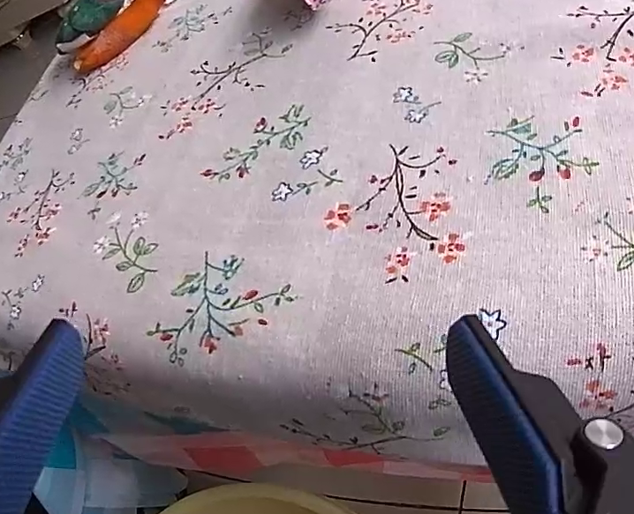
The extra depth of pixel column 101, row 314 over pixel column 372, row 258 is 3.2 cm.
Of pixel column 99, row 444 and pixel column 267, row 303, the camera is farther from pixel column 99, row 444.
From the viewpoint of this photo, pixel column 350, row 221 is 19.1 cm away.
